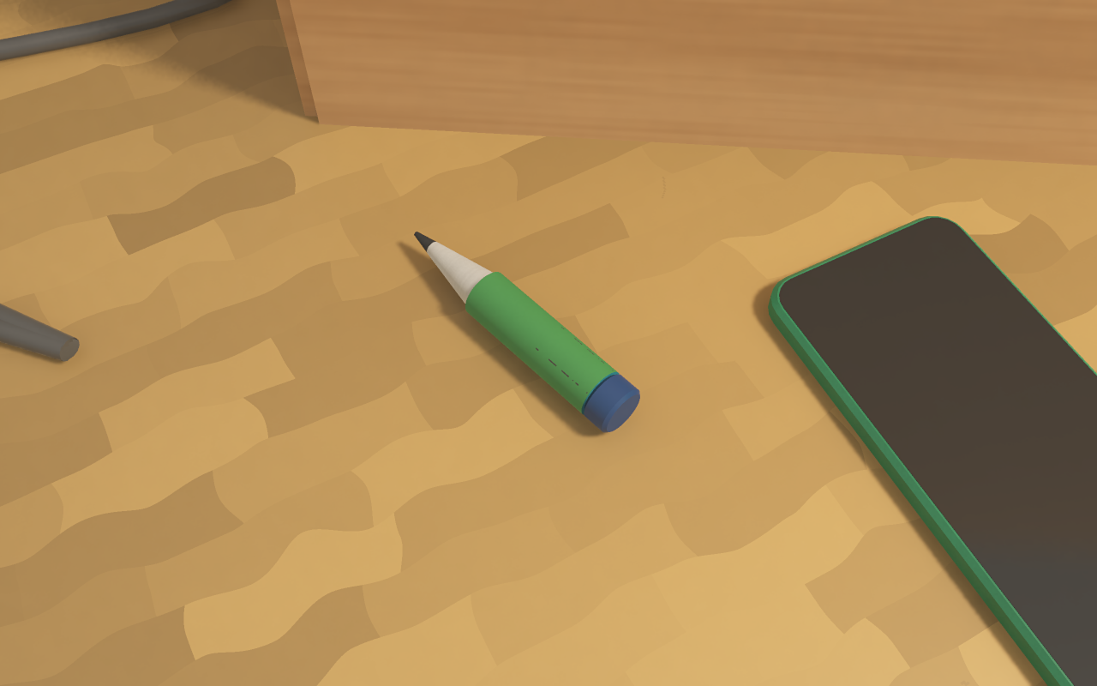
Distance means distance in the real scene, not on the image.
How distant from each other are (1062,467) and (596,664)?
0.437 ft

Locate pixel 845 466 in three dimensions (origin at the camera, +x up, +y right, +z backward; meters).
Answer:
(-0.034, 0.081, -0.290)

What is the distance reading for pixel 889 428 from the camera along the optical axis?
288mm

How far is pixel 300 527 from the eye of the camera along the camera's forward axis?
0.280 m

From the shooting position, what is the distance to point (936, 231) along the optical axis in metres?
0.324

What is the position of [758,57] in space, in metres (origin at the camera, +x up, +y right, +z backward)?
(0.086, 0.063, -0.321)

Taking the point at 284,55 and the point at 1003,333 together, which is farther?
the point at 284,55

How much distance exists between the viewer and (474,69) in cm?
33.3

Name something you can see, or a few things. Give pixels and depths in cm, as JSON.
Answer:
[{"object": "marker", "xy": [538, 339], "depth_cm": 29.5}]

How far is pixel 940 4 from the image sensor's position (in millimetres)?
301

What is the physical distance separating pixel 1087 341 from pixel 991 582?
0.090 metres

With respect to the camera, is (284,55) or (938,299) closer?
(938,299)

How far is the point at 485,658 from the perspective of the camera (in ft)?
0.858

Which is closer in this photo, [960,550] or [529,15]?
[960,550]

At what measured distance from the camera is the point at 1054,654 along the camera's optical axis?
255 mm

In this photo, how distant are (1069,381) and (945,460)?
0.046m

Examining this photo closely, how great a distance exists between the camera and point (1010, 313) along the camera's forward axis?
12.13 inches

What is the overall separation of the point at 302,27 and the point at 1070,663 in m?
0.271
